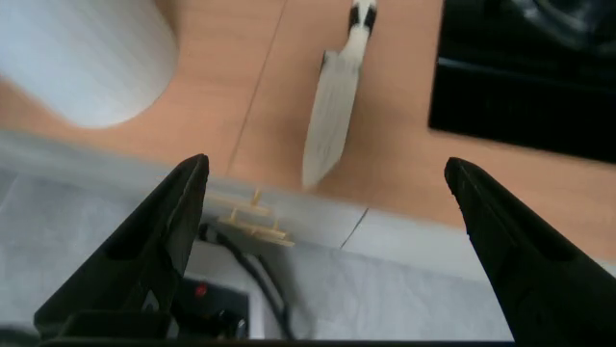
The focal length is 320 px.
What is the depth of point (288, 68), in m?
0.38
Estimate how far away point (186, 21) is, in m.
0.41
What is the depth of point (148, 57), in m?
0.33
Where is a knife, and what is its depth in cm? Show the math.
Location: (335, 115)
Edges: (317, 89), (354, 98)
Size in the image = √((354 - 317)² + (98 - 89)²) = 38 px
Actual size ≈ 4.4 cm
Distance = focal length · actual size / size in the image = 320 · 4.4 / 38 = 37.1 cm
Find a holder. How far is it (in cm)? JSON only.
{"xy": [87, 58], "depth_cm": 27.1}
